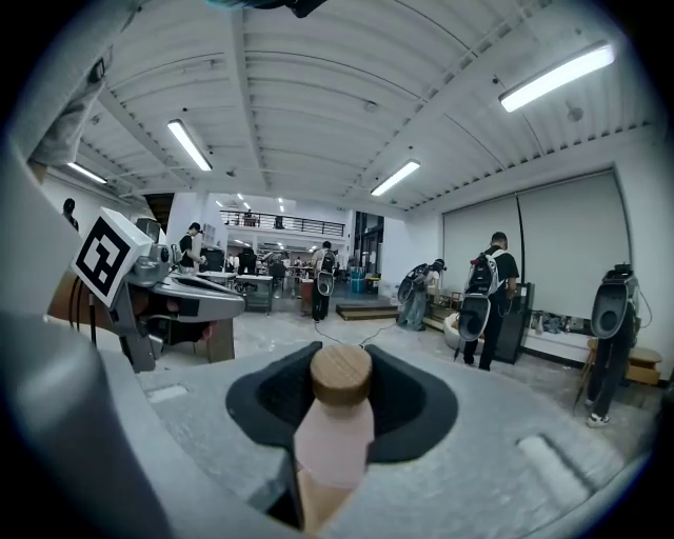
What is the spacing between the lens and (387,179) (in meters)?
2.470

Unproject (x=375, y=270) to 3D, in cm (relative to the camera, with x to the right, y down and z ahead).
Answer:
(131.1, 21.8, 597.9)

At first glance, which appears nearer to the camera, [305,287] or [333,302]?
[305,287]

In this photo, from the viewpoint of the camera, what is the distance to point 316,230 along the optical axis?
622.8 centimetres

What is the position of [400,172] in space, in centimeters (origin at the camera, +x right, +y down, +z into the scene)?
(91.9, -143.0, 216.6)

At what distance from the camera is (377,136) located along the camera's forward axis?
6.241 feet

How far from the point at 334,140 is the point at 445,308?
3.769 metres

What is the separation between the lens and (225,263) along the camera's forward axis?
3329mm

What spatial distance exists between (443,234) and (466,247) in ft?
2.378

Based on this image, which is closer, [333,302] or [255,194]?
[255,194]

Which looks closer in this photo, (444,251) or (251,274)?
(444,251)

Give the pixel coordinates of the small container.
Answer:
(335, 425)

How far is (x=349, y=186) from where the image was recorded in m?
3.539

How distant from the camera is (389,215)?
4550mm

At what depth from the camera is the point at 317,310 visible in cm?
330.3

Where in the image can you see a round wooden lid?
(340, 375)

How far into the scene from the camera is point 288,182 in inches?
134.28

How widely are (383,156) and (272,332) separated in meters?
3.494

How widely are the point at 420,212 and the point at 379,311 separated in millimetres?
2976
